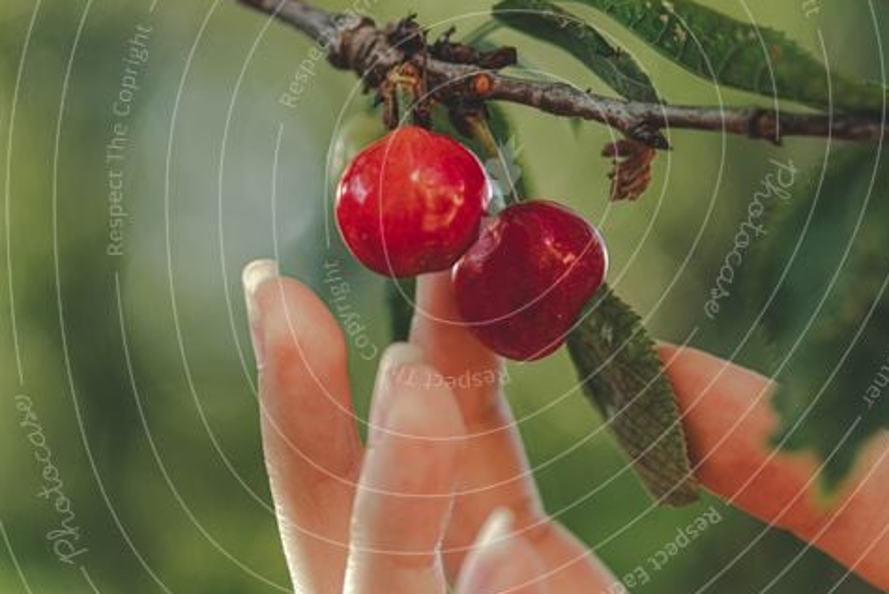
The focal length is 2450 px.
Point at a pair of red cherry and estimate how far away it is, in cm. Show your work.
Location: (457, 233)
Edge pixels: (349, 165), (581, 310)
Apparent size = sqrt((581 - 349)**2 + (310 - 165)**2) = 274 px
Real size ~ 3.6 cm
Depth = focal length * real size / apparent size = 2450 * 3.6 / 274 = 32.2 cm
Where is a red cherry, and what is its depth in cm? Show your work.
Location: (528, 278)
Edge pixels: (483, 343), (577, 214)
Apparent size = sqrt((577 - 483)**2 + (343 - 214)**2) = 160 px
Real size ~ 2.1 cm
Depth = focal length * real size / apparent size = 2450 * 2.1 / 160 = 32.2 cm
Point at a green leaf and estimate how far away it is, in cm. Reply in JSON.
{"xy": [728, 47], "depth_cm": 32.5}
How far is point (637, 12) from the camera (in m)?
0.329
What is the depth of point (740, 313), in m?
0.340
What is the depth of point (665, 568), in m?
0.345
